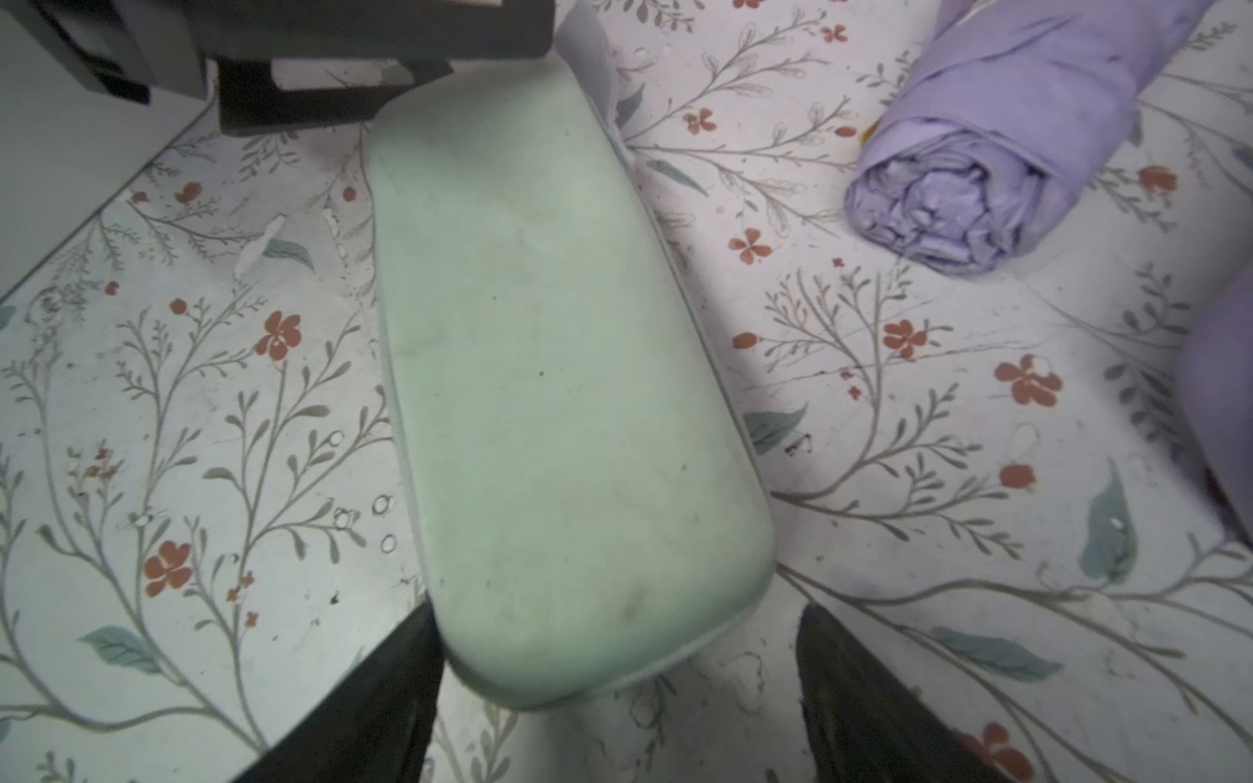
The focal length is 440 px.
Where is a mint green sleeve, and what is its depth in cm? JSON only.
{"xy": [563, 380], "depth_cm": 10.3}
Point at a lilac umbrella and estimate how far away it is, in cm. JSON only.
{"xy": [1004, 134], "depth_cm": 11.5}
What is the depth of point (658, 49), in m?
0.204
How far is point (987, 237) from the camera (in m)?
0.126
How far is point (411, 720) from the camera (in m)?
0.082
